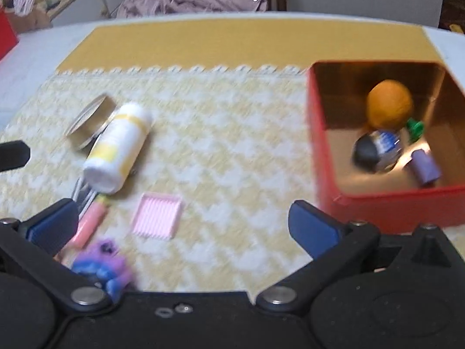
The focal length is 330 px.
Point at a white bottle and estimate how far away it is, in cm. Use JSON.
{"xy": [108, 164], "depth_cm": 30.2}
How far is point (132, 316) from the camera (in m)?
0.052
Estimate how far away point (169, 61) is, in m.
0.511
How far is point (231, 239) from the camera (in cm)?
27.5
